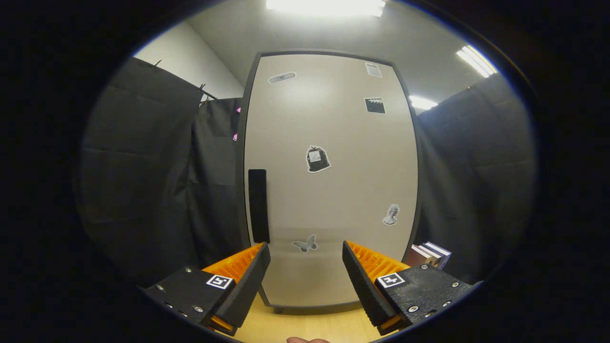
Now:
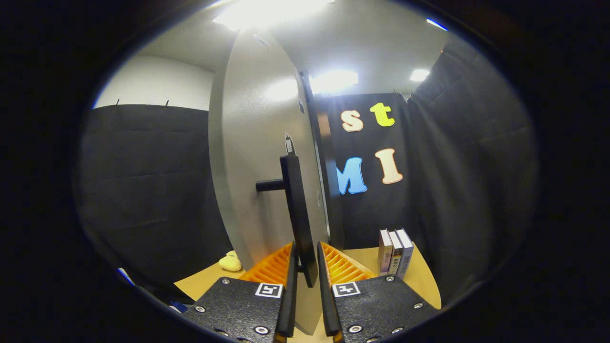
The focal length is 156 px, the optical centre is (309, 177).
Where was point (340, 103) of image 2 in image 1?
hidden
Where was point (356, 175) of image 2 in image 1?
hidden
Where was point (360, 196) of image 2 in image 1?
hidden
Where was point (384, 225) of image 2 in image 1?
hidden
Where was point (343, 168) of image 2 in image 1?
hidden
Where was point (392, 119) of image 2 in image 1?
hidden
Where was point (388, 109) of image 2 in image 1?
hidden
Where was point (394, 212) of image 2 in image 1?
hidden
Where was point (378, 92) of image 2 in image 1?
hidden
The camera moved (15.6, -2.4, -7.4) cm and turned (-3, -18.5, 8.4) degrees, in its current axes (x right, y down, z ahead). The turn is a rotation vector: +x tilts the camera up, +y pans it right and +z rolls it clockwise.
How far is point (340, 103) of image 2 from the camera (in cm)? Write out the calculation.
Match in image 1: hidden, so can't triangulate
Depth by eye ≈ 115.2 cm
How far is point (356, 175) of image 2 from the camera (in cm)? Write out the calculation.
Match in image 1: hidden, so can't triangulate
Depth by eye ≈ 109.1 cm
